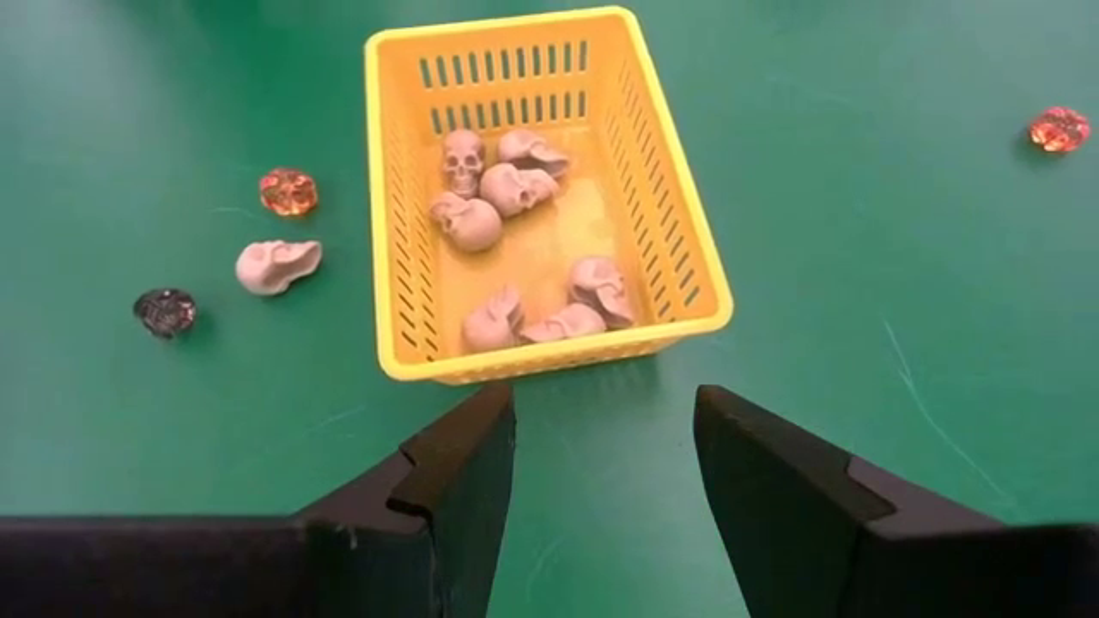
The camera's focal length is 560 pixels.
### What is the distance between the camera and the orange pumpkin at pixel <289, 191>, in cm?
25 centimeters, roughly.

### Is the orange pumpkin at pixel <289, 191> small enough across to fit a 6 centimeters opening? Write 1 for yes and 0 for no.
1

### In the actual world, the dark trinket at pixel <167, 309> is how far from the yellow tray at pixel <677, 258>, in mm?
I'd say 206 millimeters.

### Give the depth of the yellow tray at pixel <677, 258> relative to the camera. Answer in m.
0.21 meters or so.

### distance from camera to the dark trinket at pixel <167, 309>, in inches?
9 inches.

